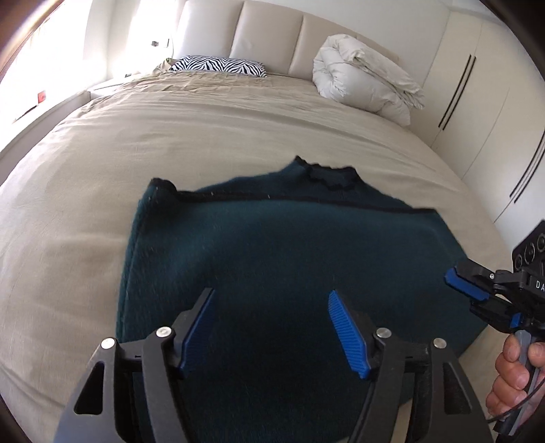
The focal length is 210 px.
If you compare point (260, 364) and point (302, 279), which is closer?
point (260, 364)

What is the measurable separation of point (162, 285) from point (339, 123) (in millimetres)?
660

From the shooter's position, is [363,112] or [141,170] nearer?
[141,170]

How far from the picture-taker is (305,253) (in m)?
0.166

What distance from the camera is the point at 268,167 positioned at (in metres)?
0.276

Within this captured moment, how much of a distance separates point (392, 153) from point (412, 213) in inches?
13.42

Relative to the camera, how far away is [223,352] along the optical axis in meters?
0.107

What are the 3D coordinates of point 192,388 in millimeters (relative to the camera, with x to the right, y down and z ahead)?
(-47, 89, 88)

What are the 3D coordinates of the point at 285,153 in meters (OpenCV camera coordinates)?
(0.018, -0.128, 0.317)

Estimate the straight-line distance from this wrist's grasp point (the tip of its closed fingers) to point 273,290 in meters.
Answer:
0.011

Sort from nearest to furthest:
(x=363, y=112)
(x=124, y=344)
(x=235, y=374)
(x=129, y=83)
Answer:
(x=124, y=344), (x=235, y=374), (x=129, y=83), (x=363, y=112)

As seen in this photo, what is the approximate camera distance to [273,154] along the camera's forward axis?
1.003 feet

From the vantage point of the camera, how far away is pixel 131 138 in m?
0.256

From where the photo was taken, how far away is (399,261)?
19.0cm

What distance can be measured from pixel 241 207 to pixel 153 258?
91 millimetres

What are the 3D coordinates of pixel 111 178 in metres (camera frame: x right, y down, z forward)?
(-0.197, -0.067, 0.189)

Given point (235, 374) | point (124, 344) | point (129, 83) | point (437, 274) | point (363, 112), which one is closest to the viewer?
point (124, 344)

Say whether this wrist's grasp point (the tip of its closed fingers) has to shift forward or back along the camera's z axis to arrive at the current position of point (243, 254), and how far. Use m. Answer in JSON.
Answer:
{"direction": "forward", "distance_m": 0.023}

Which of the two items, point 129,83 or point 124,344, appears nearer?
point 124,344

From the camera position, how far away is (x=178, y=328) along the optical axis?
7.5cm

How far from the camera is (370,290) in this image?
0.160 meters

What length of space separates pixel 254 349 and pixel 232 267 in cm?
5.9

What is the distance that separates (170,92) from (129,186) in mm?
499

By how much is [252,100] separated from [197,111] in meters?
0.228

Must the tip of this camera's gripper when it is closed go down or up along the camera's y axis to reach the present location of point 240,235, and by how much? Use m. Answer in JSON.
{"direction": "up", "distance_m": 0.033}

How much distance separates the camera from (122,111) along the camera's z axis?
0.333m

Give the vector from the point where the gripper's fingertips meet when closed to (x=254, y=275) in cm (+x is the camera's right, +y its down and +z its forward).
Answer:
(-1.3, -0.5, 1.4)
